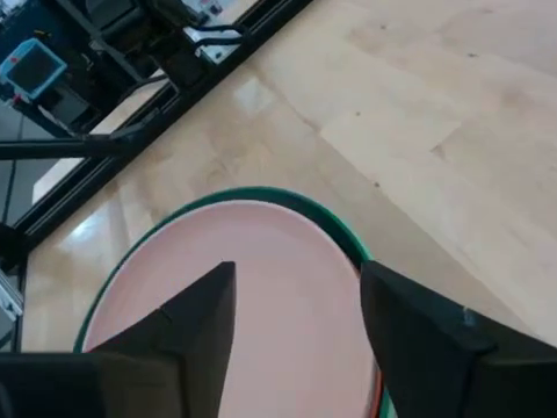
Identify whichever of pixel (x=335, y=223) and pixel (x=230, y=309) lies farther from the camera.

Pixel (x=335, y=223)

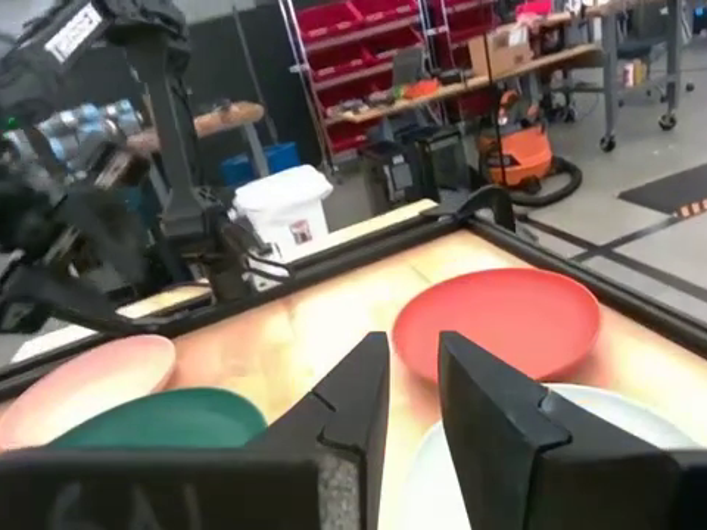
Identify whichever of pixel (x=52, y=301) and pixel (x=670, y=61) lies farther from the camera.

Pixel (x=670, y=61)

